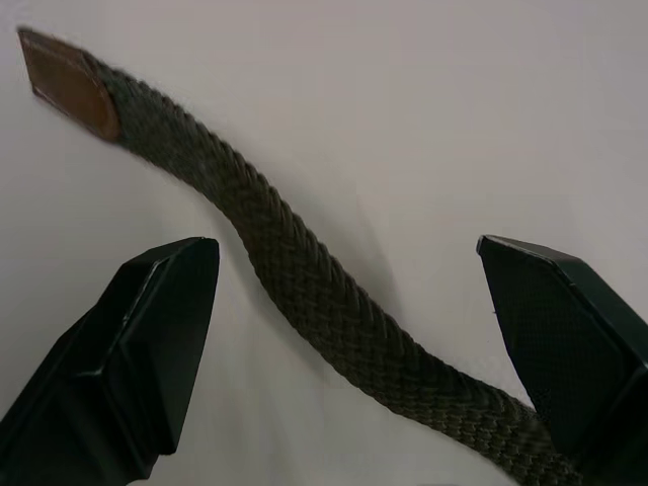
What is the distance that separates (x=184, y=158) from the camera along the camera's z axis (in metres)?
0.127

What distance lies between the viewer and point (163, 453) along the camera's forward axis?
69 millimetres

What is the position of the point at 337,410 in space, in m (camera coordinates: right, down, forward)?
(0.005, 0.052, 0.123)

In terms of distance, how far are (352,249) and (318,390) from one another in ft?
0.157

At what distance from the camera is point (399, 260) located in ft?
0.449

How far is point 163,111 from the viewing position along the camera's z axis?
0.404 feet

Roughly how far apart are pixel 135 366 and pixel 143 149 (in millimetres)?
99

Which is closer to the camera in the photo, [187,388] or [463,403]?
[187,388]

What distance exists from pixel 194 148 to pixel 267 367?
2.86 inches

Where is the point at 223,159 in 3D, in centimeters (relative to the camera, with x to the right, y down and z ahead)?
(-2.9, -2.5, 11.9)

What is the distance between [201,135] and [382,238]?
0.069 meters

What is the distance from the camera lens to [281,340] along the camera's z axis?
130 millimetres

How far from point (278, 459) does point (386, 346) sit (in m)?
0.050

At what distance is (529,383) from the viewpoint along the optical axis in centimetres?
7.6

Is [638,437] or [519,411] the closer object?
[638,437]

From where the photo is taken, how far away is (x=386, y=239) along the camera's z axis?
14.0 centimetres

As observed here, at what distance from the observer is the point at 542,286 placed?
0.072 metres

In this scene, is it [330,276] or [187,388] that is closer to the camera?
[187,388]

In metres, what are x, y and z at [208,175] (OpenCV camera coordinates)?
(-0.036, -0.021, 0.124)

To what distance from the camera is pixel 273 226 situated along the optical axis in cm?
11.4

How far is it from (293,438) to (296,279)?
50mm
